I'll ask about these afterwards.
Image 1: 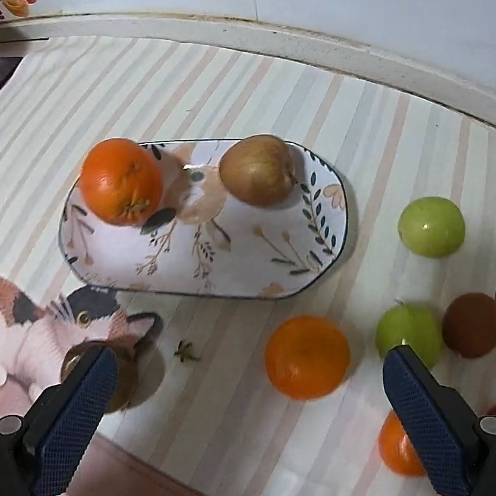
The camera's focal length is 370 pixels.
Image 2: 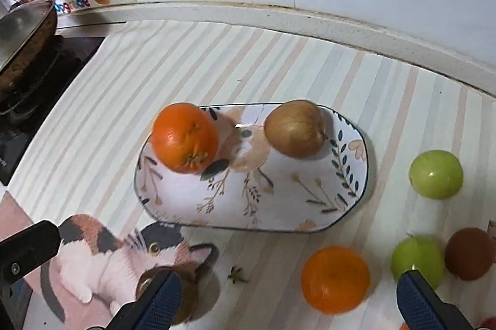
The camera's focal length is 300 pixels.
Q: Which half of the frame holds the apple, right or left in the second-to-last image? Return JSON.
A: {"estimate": "right"}
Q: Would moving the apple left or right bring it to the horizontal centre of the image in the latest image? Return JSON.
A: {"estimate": "left"}
